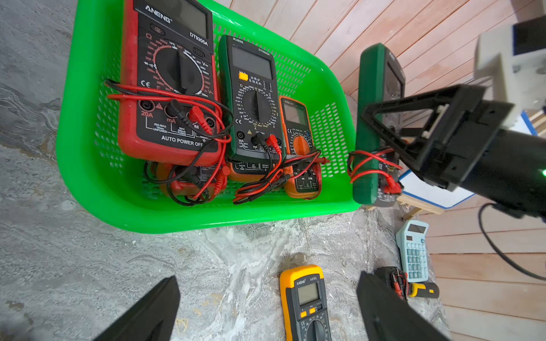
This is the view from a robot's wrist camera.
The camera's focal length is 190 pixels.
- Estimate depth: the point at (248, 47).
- About 0.270 m
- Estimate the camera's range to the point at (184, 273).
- About 0.229 m
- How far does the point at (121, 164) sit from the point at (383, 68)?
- About 0.299 m
